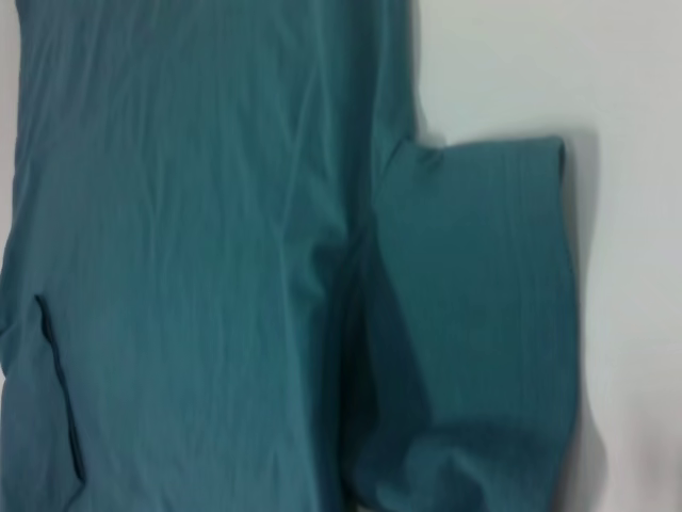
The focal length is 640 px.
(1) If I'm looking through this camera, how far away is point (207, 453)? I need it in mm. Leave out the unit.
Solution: 362
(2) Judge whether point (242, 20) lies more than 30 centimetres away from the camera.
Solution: yes
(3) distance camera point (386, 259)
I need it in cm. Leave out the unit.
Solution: 28.6
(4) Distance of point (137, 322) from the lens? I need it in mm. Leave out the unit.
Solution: 443
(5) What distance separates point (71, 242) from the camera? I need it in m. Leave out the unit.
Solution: 0.545
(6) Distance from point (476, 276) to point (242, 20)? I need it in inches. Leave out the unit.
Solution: 9.8
